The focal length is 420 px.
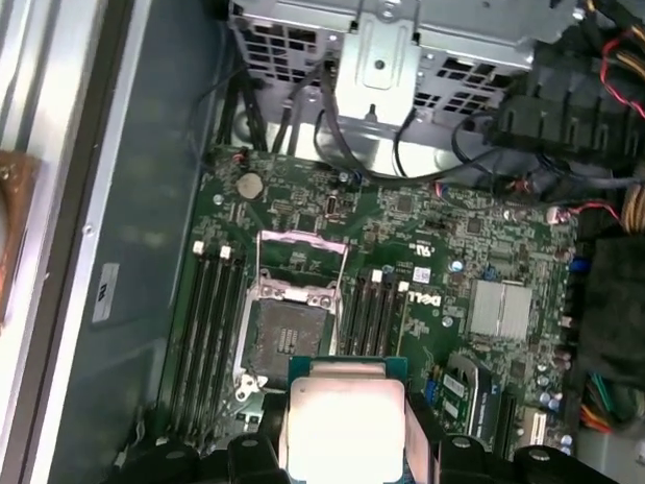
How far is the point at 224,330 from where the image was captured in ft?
1.038

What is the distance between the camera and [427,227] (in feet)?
1.077

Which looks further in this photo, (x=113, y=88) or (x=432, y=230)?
(x=432, y=230)

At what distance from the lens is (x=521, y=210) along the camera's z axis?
328mm

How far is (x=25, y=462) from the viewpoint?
167 mm

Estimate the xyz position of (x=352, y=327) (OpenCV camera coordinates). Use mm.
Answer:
(23, 66, 319)

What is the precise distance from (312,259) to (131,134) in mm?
161

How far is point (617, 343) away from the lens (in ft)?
0.876

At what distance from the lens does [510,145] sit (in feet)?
0.923

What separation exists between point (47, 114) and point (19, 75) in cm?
4.2

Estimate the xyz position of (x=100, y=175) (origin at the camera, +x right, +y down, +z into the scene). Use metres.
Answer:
(-0.095, -0.028, 0.176)

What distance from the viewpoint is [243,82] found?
33.7 centimetres

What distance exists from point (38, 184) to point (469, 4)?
35.7cm

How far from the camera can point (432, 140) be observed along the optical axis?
348mm

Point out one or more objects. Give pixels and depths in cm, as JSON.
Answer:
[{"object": "cpu", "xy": [342, 426], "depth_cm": 14.8}, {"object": "open dark metal-framed socket", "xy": [288, 327], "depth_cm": 31.9}, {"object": "motherboard", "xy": [441, 230], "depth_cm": 32.8}]

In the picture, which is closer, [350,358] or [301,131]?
[350,358]

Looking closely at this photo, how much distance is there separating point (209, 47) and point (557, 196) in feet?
0.963

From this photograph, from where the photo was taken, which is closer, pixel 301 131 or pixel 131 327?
pixel 131 327
